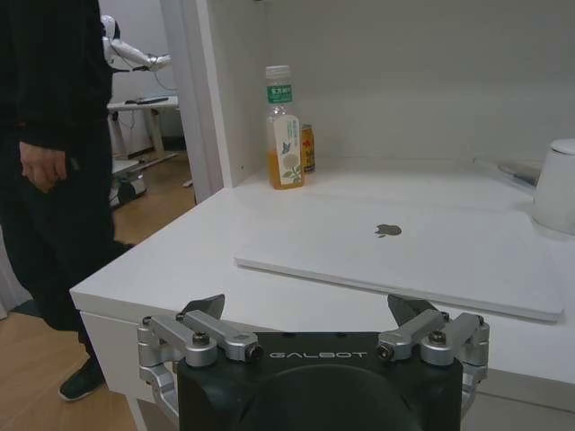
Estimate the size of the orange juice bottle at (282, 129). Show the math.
Actual size ~ 19.8 cm
Opposite edges: (277, 66), (287, 187)
Apparent size = sqrt((287 - 277)**2 + (187 - 66)**2) = 121 px
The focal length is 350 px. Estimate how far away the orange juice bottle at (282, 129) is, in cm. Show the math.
Depth = focal length * actual size / apparent size = 350 * 19.8 / 121 = 57.3 cm
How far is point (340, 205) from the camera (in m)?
0.51
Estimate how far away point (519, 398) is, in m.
0.25
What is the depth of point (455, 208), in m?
0.47
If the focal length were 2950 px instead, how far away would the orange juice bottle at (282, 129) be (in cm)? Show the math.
Depth = focal length * actual size / apparent size = 2950 * 19.8 / 121 = 482.7 cm
